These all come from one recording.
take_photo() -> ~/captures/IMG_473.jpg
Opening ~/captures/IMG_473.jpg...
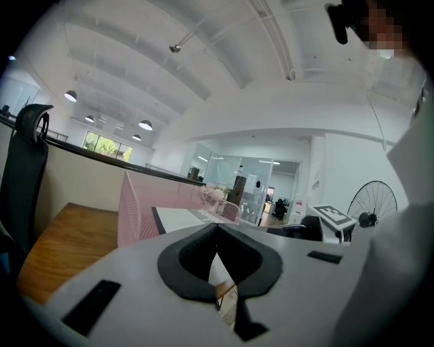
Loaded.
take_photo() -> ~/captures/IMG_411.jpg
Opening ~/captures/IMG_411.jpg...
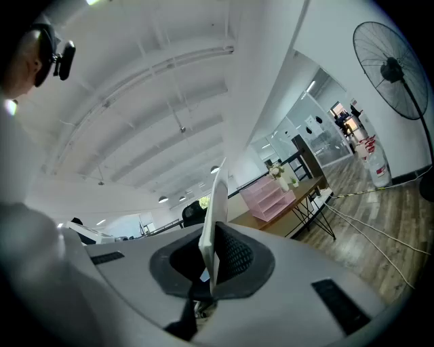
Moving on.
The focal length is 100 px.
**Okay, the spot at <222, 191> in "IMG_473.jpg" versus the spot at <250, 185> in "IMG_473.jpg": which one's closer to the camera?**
The spot at <222, 191> in "IMG_473.jpg".

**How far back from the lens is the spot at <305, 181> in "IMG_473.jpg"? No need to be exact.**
~2.4 meters.

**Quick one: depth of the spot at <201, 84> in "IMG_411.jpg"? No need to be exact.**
~2.2 meters.

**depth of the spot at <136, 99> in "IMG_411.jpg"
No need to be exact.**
~1.7 meters.

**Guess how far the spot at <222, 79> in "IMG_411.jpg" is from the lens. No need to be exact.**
~2.3 meters.

